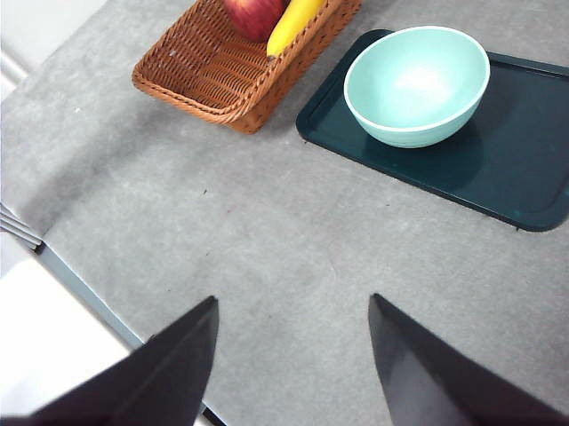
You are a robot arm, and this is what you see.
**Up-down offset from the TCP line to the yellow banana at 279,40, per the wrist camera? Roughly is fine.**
up: 9 cm

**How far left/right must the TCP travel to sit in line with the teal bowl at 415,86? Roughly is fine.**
right: 12 cm

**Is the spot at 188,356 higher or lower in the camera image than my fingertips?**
lower

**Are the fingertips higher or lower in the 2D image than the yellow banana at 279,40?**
lower

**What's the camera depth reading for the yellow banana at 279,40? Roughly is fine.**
45 cm

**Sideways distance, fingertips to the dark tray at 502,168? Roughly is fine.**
right: 18 cm

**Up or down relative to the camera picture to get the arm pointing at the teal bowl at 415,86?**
up

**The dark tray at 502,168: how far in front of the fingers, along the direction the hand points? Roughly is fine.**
23 cm

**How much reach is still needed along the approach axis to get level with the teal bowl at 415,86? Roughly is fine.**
31 cm

